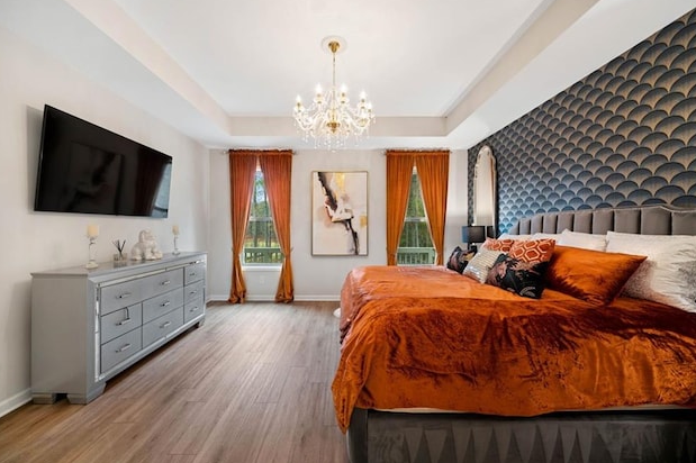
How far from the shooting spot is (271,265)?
5300 millimetres

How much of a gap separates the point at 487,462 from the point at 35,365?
296cm

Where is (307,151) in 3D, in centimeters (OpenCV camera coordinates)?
(-69, -137, 515)

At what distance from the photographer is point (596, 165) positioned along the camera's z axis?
8.33ft

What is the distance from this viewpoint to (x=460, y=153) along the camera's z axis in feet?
16.9

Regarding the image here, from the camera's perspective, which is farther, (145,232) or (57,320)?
(145,232)

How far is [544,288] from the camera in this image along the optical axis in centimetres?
212

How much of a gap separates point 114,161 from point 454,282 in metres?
3.29

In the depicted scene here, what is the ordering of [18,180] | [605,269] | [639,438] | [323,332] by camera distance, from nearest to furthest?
[639,438]
[605,269]
[18,180]
[323,332]

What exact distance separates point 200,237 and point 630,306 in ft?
16.8

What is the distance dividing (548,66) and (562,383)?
95.8 inches

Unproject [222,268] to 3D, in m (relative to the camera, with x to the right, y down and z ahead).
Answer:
(-2.17, 0.63, 5.21)

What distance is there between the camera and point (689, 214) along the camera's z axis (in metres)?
1.81

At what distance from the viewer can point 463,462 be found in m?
1.43

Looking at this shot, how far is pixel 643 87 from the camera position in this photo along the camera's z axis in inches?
83.9

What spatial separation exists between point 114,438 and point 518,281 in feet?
8.85

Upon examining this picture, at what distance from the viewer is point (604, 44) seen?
2.16 meters

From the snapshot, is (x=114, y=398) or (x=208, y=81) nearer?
(x=114, y=398)

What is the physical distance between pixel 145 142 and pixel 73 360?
7.95 ft

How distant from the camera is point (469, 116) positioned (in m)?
3.65

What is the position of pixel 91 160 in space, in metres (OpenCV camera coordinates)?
(-2.20, -0.61, 2.61)

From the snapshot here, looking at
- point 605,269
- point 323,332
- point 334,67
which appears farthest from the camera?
point 323,332

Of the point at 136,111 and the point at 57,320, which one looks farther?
the point at 136,111
